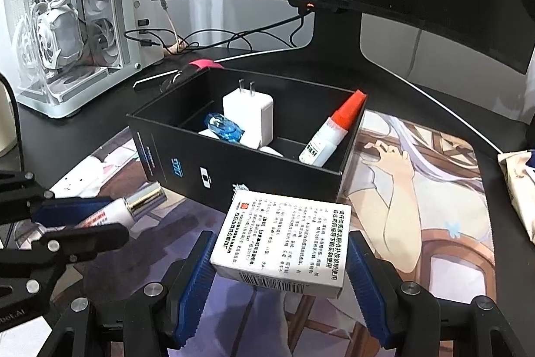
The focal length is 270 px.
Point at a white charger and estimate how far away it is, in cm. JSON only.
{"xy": [251, 108], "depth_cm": 23.9}
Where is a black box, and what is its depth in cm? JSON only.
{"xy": [178, 157], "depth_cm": 19.0}
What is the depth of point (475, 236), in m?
0.193
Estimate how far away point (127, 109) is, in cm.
35.3
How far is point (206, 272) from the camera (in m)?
0.098
